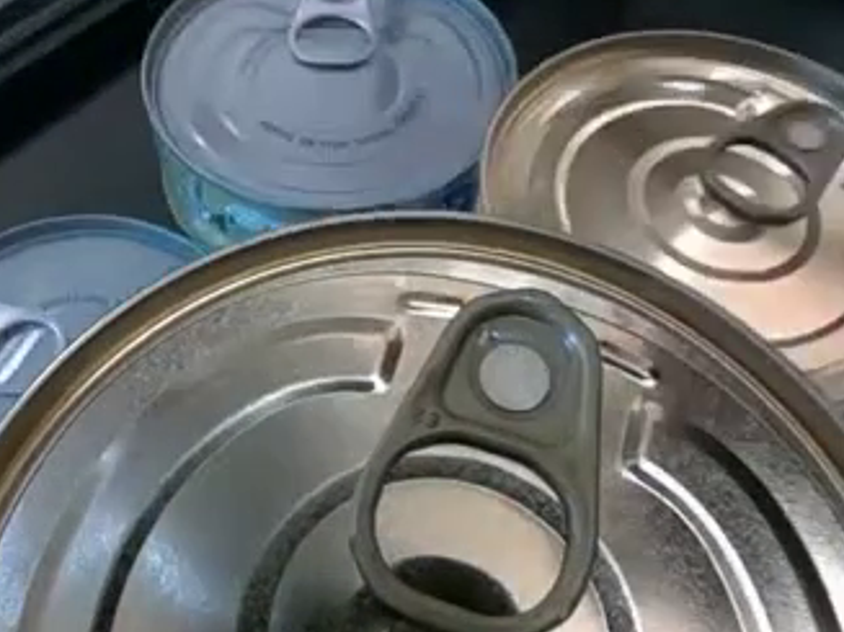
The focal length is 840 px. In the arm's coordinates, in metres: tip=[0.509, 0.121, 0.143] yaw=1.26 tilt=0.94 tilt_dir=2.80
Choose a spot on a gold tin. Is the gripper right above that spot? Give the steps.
Gold tin: pixel (442, 522)
Where the gripper would land: (396, 491)
Error right in the image ≈ 0.001 m
Error up in the image ≈ -0.014 m
Image right, in the arm's axes = (cos(yaw), sin(yaw)) = (cos(1.26), sin(1.26)) = (0.306, 0.952)
Image up, in the arm's axes = (-sin(yaw), cos(yaw)) = (-0.952, 0.306)
Move = error right × image right + error up × image up = 0.001 × (0.306, 0.952) + (-0.014) × (-0.952, 0.306) = (0.014, -0.003) m
Goal = tip + move = (0.509, 0.121) + (0.014, -0.003) = (0.523, 0.118) m
Length of the move = √(0.014² + (-0.003)²) = 0.014 m
Lined up (within 0.02 m)? 0.014 < 0.02, so yes
